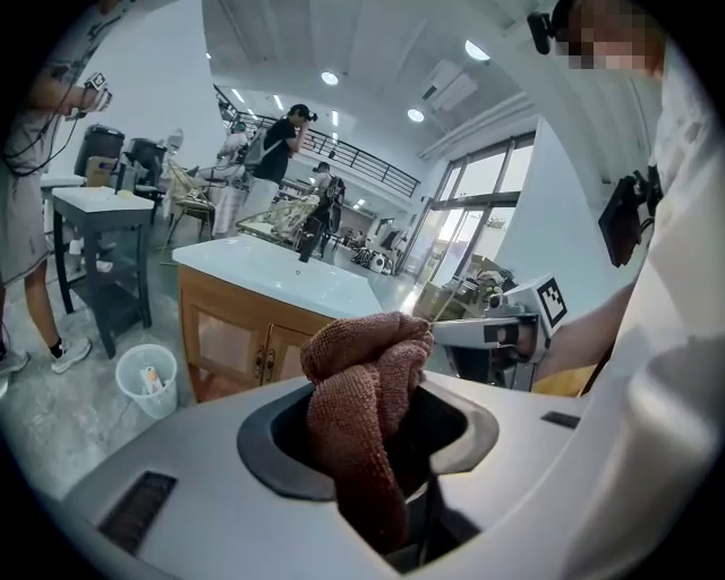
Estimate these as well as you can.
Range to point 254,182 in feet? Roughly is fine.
4ft.

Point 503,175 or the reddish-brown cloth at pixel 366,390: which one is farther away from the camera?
Point 503,175.

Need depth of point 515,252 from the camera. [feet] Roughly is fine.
6ft.

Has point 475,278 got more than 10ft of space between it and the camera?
No.

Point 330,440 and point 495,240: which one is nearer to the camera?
Point 330,440.

